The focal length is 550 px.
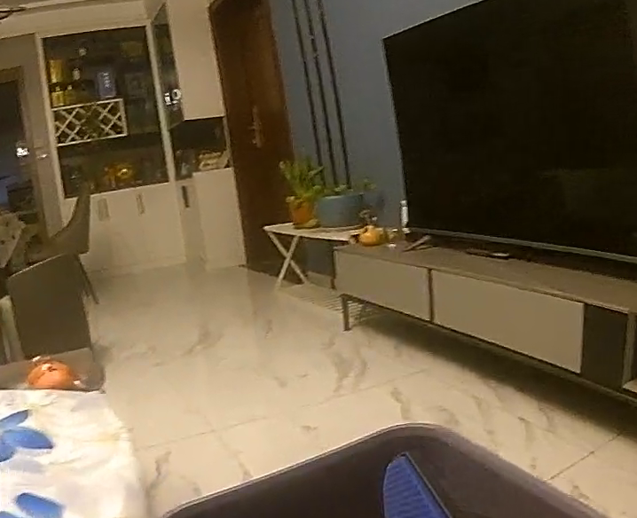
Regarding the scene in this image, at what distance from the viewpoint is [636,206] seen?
1.352 metres

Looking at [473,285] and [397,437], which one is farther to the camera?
[473,285]

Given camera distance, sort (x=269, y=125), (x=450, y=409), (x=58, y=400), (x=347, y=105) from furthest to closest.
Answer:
(x=269, y=125) > (x=347, y=105) > (x=450, y=409) > (x=58, y=400)

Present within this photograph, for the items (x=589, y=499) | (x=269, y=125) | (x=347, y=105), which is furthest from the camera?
(x=269, y=125)

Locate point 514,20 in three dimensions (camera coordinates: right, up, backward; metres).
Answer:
(0.662, 0.764, -1.581)

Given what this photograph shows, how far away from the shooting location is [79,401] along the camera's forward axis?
19.25 inches

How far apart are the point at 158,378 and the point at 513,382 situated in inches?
53.60

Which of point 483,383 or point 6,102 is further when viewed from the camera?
point 6,102

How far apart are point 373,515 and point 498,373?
5.050ft

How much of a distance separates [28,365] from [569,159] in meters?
1.565

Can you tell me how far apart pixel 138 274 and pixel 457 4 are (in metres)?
3.577

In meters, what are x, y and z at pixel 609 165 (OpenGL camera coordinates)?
(0.849, 0.283, -1.412)

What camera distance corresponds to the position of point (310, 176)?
2.996 meters

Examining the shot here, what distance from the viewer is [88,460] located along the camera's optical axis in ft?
1.218

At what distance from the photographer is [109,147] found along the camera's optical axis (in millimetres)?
4737

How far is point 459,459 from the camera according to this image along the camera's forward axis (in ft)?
1.185

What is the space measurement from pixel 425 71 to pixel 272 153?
79.70 inches

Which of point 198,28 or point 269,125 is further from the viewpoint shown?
point 198,28

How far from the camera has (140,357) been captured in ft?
7.881

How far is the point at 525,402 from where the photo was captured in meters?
1.561

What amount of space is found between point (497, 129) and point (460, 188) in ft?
0.995

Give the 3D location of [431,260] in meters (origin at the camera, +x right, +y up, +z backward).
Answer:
(0.416, 0.001, -1.986)

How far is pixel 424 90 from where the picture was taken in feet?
6.747
